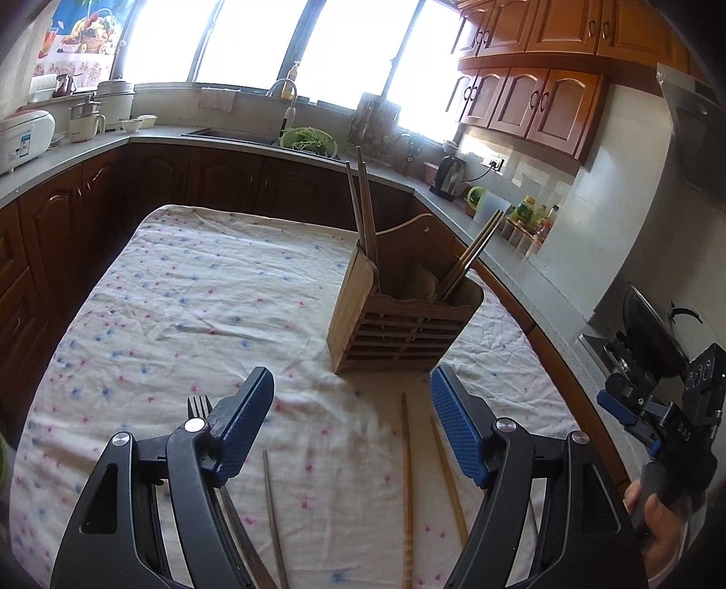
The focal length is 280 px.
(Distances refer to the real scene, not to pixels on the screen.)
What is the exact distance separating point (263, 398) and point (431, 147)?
1.92m

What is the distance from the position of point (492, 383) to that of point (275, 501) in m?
0.35

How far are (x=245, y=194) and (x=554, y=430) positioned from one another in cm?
136.4

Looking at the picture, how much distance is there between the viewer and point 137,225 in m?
1.11

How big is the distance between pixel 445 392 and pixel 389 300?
169 millimetres

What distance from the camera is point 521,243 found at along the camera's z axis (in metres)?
1.01

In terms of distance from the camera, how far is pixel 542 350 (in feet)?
1.76

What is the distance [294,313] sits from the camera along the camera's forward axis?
0.38 metres

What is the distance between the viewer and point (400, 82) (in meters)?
1.52

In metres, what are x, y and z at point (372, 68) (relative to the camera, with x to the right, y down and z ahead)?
(0.160, -1.562, 1.429)

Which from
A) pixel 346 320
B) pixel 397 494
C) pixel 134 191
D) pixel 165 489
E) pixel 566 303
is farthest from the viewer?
pixel 134 191

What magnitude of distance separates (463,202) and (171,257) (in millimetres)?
1556

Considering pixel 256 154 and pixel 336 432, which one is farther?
pixel 256 154

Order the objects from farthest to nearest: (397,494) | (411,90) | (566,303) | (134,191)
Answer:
(411,90)
(134,191)
(566,303)
(397,494)

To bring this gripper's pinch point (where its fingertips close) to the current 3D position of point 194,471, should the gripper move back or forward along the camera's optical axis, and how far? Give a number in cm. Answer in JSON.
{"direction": "back", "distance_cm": 7.7}

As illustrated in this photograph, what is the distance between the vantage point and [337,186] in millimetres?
1226

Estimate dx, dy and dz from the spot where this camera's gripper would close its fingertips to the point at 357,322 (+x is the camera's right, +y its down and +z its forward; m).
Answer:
(0.008, -0.010, 0.143)

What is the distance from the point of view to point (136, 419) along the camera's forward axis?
0.18m

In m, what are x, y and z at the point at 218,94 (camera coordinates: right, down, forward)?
(-0.790, -1.230, 1.221)

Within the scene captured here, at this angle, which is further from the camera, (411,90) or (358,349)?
(411,90)

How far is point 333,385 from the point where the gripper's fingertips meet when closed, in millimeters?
184

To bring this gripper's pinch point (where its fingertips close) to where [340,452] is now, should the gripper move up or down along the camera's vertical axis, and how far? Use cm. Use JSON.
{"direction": "down", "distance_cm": 11.4}

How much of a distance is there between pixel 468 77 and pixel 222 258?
185.2 centimetres

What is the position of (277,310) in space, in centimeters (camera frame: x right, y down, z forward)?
(-9.7, 1.7, 37.3)

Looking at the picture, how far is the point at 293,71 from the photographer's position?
125.0 cm

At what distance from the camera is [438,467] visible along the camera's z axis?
0.822ft

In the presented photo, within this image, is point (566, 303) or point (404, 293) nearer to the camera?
point (404, 293)
